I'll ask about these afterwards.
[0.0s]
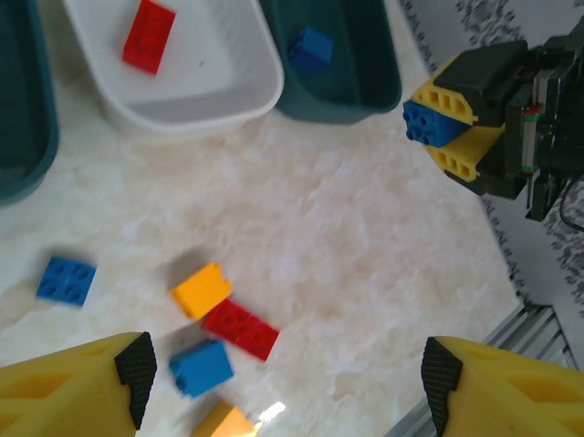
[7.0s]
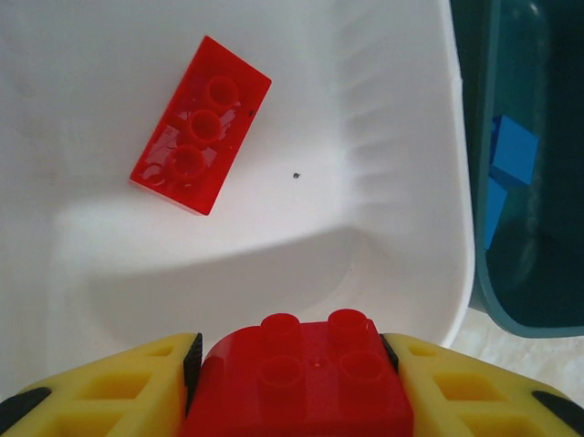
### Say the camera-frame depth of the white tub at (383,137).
6.8 in.

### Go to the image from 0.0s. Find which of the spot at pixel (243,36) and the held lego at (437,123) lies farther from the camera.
The spot at pixel (243,36).

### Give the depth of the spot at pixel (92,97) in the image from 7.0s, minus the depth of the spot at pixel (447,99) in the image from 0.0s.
-3.5 in.

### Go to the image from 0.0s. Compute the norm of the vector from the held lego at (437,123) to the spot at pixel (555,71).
3.0 in.

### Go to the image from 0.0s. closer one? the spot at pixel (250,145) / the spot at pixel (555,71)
The spot at pixel (555,71).

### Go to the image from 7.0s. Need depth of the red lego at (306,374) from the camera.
2.9 in.

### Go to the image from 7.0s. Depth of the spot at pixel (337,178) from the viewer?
7.6 in.

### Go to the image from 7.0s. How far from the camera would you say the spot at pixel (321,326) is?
3.4 in.

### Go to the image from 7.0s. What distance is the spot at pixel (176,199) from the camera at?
5.3 in.

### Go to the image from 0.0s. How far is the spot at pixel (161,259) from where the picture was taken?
12.4 in.

